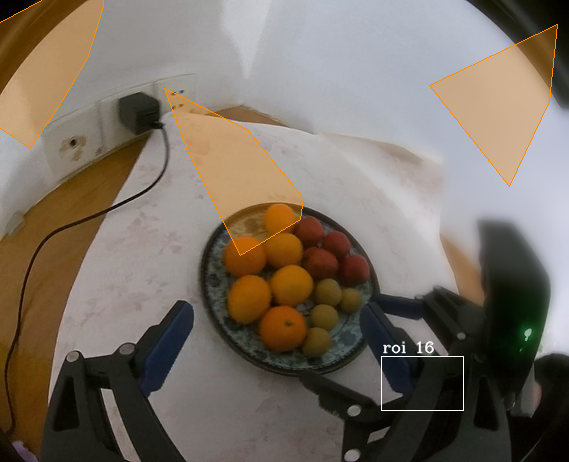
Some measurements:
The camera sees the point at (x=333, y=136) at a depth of 38.4cm.
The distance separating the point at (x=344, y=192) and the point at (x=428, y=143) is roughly 19.0cm.
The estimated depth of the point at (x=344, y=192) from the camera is 32.4cm.
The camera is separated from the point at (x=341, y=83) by 30.5cm.
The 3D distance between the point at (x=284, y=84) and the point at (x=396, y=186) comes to 30.7cm.
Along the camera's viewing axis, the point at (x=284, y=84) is 36.2cm out.
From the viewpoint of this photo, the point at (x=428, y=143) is 28.5cm away.
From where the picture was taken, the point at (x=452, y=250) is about 34.1cm away.
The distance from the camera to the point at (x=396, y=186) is 36.7cm.
